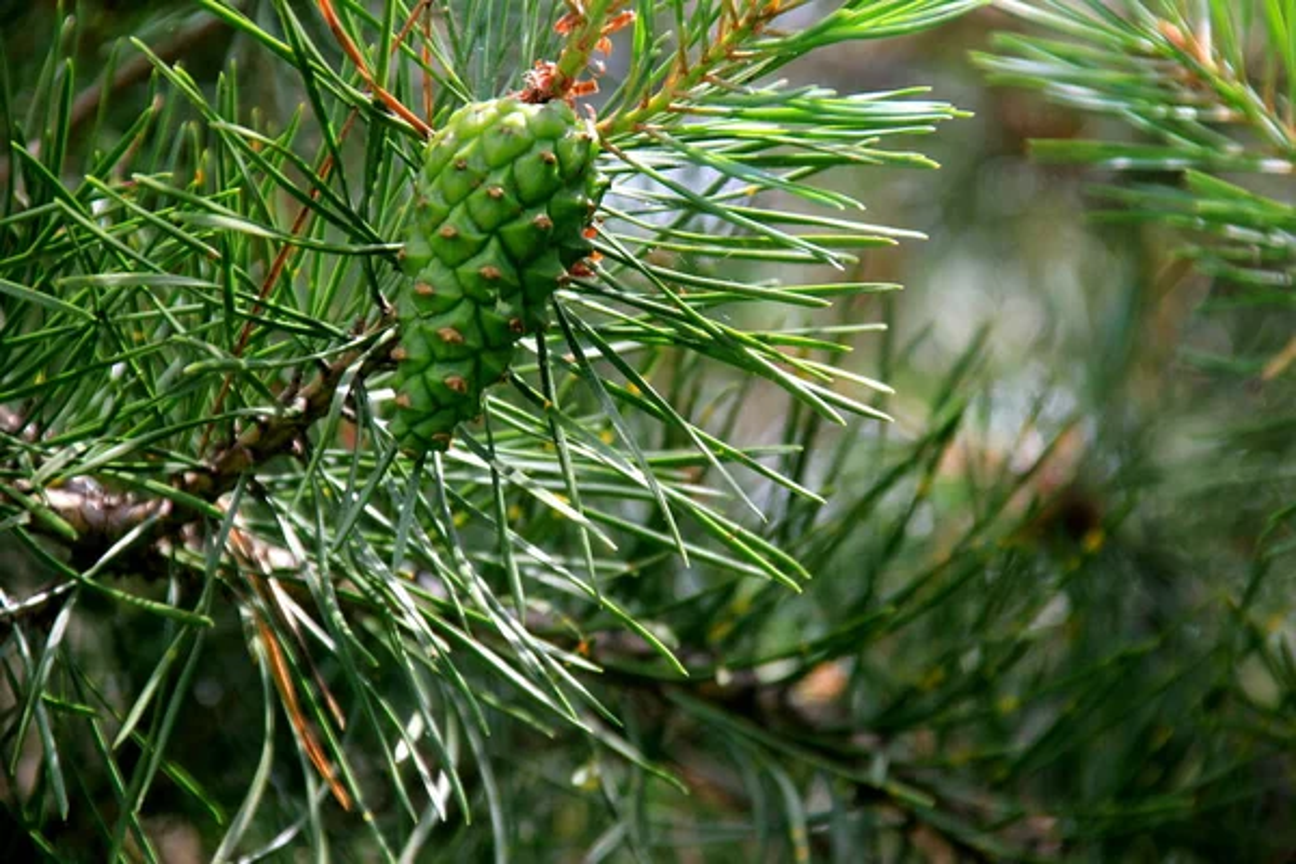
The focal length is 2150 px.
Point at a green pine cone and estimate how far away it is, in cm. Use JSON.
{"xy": [487, 253], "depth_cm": 25.3}
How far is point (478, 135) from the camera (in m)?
0.252
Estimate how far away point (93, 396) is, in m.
0.302
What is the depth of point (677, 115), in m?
0.276
